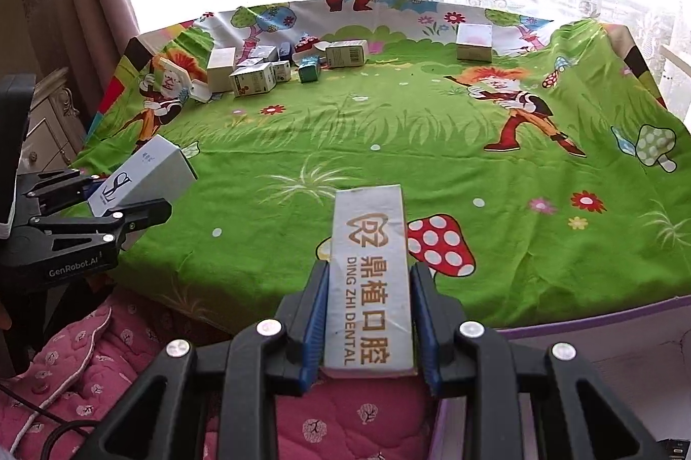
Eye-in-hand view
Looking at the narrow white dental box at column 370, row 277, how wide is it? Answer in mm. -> 28 mm.
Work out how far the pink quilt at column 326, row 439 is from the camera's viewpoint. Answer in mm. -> 160 mm.
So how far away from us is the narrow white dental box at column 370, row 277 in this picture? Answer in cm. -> 10.7 cm.
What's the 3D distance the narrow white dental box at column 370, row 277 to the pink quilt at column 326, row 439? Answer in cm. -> 15.3 cm.
